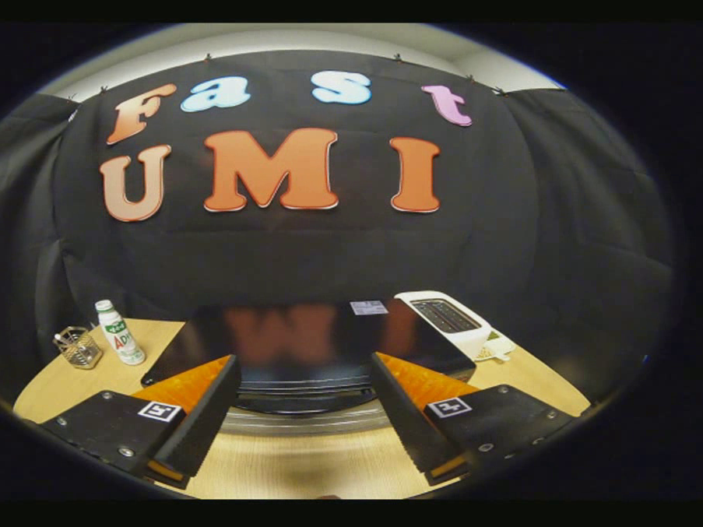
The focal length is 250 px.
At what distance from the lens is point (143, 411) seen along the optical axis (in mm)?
53

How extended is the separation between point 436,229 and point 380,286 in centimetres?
29.4

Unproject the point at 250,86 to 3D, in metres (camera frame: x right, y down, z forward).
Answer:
(-0.292, -0.688, 0.597)

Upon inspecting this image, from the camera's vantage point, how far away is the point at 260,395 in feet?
0.644

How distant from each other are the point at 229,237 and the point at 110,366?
0.568m

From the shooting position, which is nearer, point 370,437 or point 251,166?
point 370,437

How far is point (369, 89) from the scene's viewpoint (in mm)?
666

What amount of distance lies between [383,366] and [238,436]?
309mm

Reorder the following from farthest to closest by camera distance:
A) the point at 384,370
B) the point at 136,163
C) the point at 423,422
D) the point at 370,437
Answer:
the point at 136,163
the point at 370,437
the point at 384,370
the point at 423,422

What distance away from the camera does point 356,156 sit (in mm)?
730

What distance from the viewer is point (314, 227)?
2.522 feet

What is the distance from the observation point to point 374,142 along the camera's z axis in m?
0.725

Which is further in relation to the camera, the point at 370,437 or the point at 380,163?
the point at 380,163

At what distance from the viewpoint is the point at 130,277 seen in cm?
69.4

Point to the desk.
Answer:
(297, 464)

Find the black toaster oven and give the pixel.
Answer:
(297,346)

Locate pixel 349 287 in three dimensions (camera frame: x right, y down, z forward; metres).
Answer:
(-0.006, 0.090, 0.831)

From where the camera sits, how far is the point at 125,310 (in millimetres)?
714

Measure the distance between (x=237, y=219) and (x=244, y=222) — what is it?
0.081 feet
